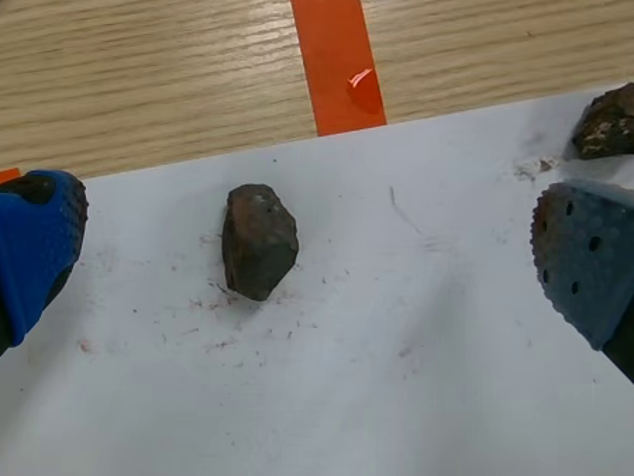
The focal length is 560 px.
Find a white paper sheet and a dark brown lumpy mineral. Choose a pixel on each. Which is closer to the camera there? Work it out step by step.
White paper sheet: at (354, 420), depth ≈ 14.8 cm
Dark brown lumpy mineral: at (259, 241), depth ≈ 12.7 cm
Compare the depths: 12.7 < 14.8
Closer: dark brown lumpy mineral
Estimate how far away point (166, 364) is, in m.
0.15
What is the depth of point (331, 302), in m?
0.15
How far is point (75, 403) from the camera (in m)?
0.14
